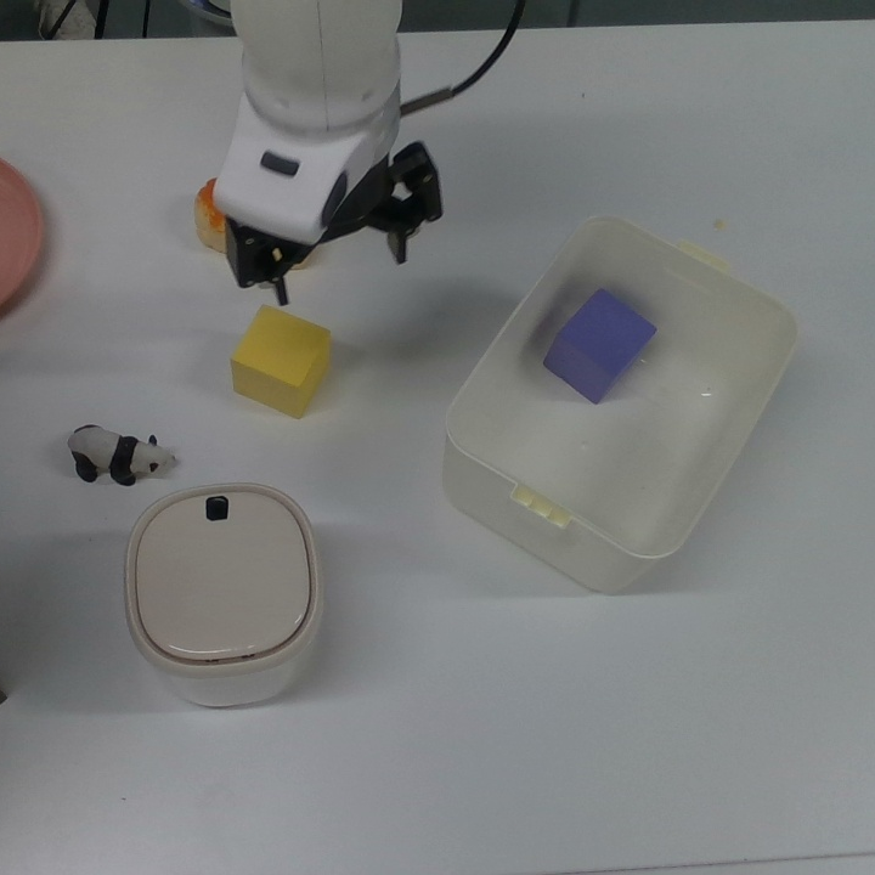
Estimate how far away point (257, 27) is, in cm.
52.2
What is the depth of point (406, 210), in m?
0.752
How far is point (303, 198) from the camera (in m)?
0.583
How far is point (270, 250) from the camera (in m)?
0.749
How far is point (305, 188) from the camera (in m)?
0.583
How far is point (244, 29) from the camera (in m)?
0.532
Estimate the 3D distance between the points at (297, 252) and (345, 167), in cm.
13.5
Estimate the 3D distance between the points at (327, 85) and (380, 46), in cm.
3.3
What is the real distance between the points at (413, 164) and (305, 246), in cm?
8.8
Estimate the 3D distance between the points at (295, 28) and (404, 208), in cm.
25.3
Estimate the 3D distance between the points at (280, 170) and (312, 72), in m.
0.065
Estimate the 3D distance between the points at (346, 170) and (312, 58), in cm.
7.7
